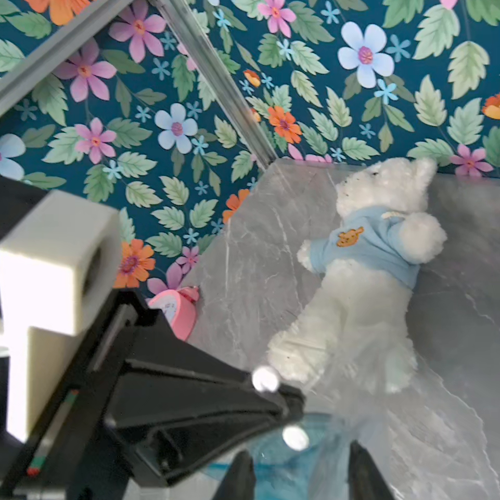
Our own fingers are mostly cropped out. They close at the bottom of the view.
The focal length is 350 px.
On which side, left or right, of the fingers is the white teddy bear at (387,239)?
Options: right | left
-> right
how far forward along the tool axis is the white teddy bear relative to the finger tips
Options: 6.2 inches | 12.4 inches
-> 12.4 inches
